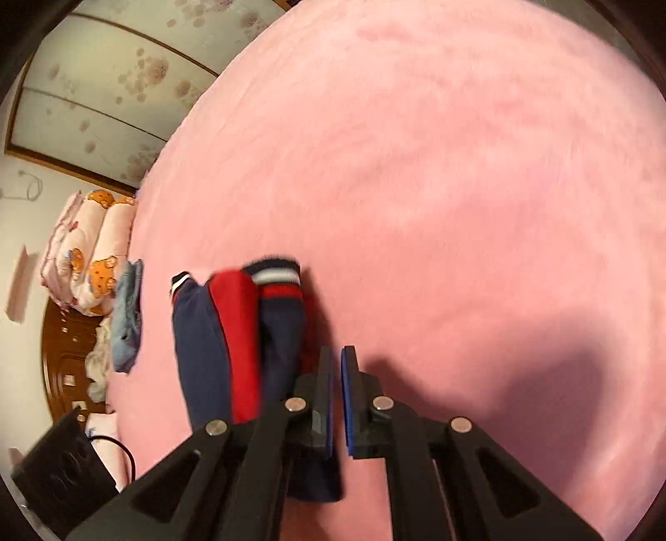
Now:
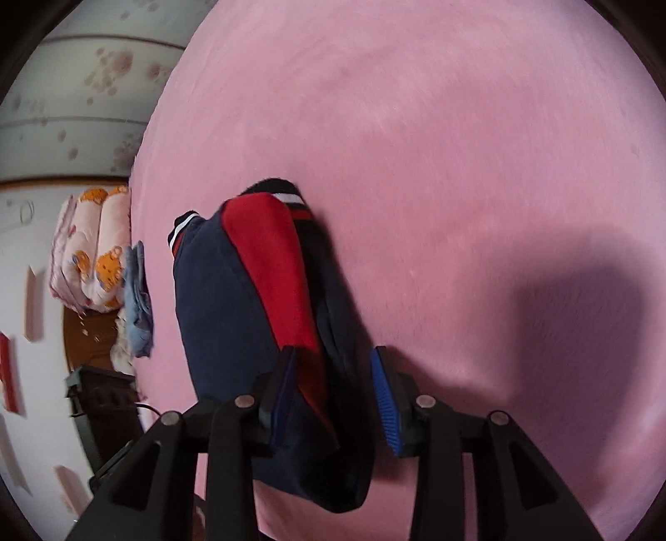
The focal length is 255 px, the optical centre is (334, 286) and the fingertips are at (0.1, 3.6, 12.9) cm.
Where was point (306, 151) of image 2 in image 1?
[331, 231]
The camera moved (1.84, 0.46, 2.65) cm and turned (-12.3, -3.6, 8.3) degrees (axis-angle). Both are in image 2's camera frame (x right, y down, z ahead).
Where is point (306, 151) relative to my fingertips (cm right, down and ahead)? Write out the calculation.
In image 1: (331, 231)
Lens distortion: too large to triangulate
Depth: about 13.6 cm
Right of the camera: about -1.7 cm
Down from the camera: about -8.0 cm
From the fingertips = (right, down, depth) - fingertips = (-1.7, -8.0, 13.6) - (0.1, 3.6, 12.9) = (-1.8, -11.6, 0.7) cm
Would the fingertips close on that exact spot? no
